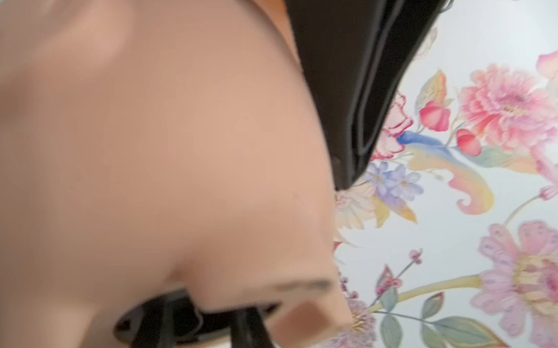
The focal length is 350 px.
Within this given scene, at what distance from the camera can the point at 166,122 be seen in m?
0.061

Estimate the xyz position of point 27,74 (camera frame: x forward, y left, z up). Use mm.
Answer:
(52, 45, 16)

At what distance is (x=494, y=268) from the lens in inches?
23.16

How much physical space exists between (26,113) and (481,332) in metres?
0.654

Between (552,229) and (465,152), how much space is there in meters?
0.131

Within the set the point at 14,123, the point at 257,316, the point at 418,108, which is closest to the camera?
the point at 14,123

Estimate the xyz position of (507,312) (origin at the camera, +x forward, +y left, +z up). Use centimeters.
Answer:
(59.0, -29.4, -16.5)

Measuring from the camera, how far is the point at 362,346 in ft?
2.011

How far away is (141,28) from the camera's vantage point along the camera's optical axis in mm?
63

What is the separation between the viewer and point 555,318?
0.583m

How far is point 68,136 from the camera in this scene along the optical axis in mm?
58

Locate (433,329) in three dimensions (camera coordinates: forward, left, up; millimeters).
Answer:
(602, -207, -199)

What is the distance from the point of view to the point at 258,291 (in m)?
0.075

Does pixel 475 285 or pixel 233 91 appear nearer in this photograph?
pixel 233 91

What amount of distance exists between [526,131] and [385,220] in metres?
0.214

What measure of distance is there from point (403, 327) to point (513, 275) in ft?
0.520

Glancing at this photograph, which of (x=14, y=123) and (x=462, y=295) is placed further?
(x=462, y=295)

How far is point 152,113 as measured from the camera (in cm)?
6.1

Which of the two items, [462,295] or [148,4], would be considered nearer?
[148,4]

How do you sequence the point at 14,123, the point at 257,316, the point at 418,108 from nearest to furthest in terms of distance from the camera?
the point at 14,123 → the point at 257,316 → the point at 418,108

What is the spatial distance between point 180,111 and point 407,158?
0.559m

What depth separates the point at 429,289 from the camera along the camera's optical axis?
598mm

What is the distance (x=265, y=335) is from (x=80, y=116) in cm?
5.8
